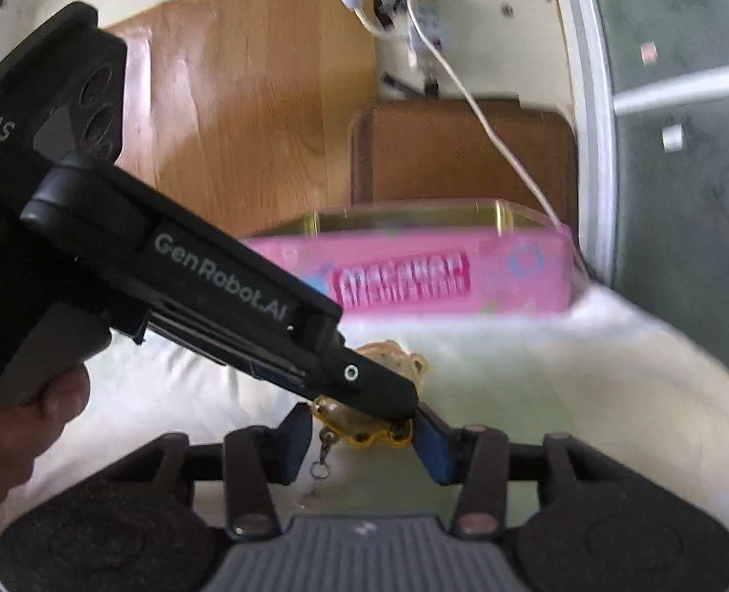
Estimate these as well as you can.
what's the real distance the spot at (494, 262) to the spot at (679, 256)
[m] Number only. 0.267
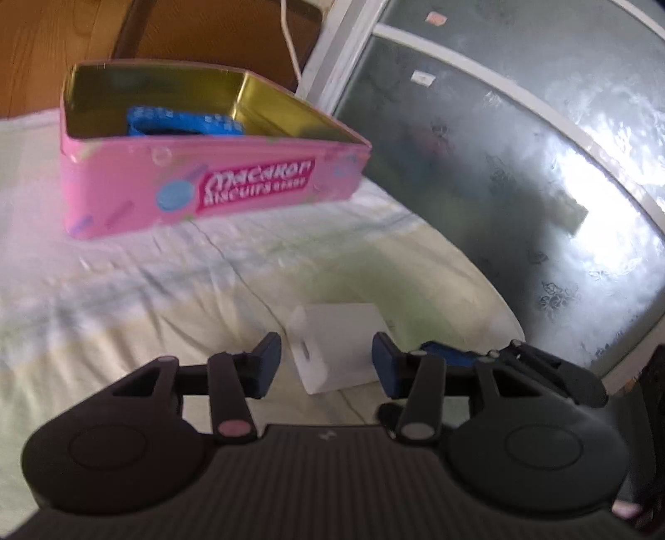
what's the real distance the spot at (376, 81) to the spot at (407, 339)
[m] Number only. 0.469
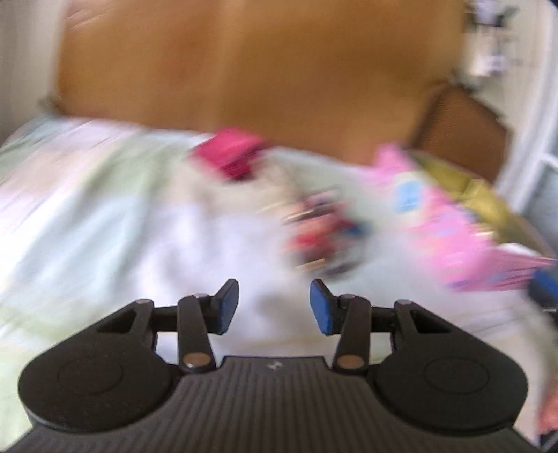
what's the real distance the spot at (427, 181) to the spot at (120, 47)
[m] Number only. 0.521
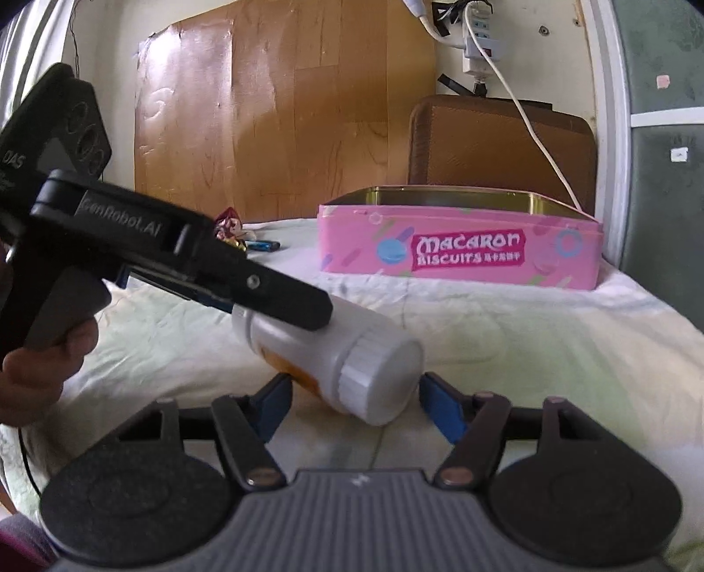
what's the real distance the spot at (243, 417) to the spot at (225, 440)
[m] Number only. 0.011
